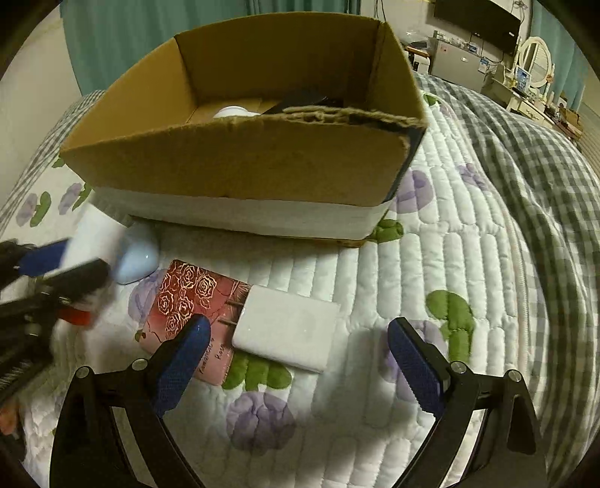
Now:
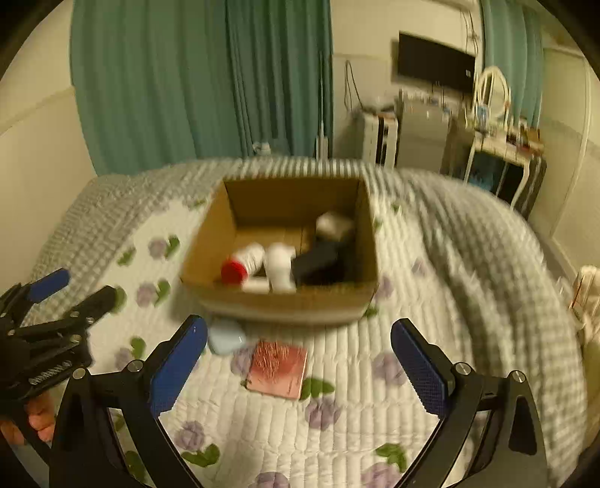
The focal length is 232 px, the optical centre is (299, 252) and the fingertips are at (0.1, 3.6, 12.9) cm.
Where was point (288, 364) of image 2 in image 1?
[210, 310]
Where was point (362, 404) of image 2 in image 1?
[338, 424]
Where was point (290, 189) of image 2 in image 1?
[274, 35]
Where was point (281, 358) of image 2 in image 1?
[200, 298]
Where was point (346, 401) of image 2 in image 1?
[308, 413]
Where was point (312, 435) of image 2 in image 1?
[234, 459]
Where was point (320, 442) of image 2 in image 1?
[247, 474]
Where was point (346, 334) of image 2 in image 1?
[333, 269]
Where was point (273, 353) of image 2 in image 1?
[188, 287]
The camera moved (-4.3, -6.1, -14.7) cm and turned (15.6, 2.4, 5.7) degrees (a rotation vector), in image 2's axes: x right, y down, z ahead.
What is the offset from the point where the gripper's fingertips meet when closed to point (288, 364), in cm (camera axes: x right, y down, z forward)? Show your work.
Same point in image 1: (210, 310)
Lens distortion: small
Without the rotation = (210, 310) rotated by (-15.6, -2.4, -5.7) degrees = (197, 397)
Shift in x = 197 − 288 = -91 px
Pixels from centre = 197 − 299 = -102 px
Depth = (focal length × move right − pixels from centre × move ahead) ÷ shift = (232 × (-4.3) − (-102) × (-14.7)) ÷ (-91) = (-997.6 − 1499.4) ÷ (-91) = -2497 ÷ (-91) = 27.4 cm
Right of the camera ≈ -1.3 cm
Down from the camera ≈ 14.4 cm
Offset = (right, down, depth) − fingertips = (-1.3, 14.4, 27.4) − (0.1, 3.6, 12.9) = (-1.4, 10.8, 14.5) cm
Is that point where the fingertips would close? no
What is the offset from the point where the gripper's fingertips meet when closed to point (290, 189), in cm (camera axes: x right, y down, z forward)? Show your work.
Same point in image 1: (274, 35)
Lens distortion: too large to triangulate
Depth ≈ 35.0 cm
Right of the camera ≈ -1.3 cm
Down from the camera ≈ -9.7 cm
Offset = (right, down, depth) − fingertips = (-1.3, -9.7, 35.0) − (0.1, 3.6, 12.9) = (-1.4, -13.3, 22.1) cm
Is that point where the fingertips would close? no
